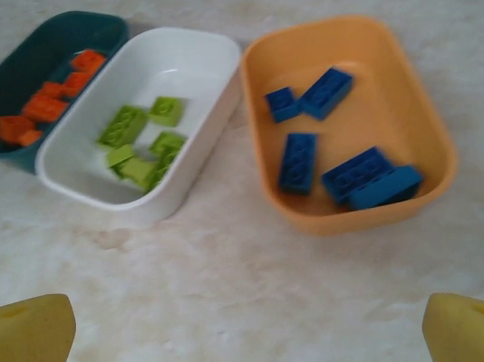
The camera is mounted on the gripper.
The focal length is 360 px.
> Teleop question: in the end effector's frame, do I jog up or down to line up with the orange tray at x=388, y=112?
down
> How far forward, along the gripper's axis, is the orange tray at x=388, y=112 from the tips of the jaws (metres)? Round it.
0.32 metres
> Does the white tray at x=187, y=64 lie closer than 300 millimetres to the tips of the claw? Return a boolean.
false
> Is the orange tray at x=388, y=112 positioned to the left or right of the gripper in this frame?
right
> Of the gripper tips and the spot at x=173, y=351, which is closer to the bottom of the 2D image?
the spot at x=173, y=351
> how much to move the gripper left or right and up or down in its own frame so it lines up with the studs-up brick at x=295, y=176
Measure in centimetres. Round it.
right by 5 centimetres, down by 8 centimetres
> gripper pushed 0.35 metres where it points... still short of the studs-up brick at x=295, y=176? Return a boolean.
false
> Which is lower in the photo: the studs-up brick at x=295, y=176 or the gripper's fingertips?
the gripper's fingertips
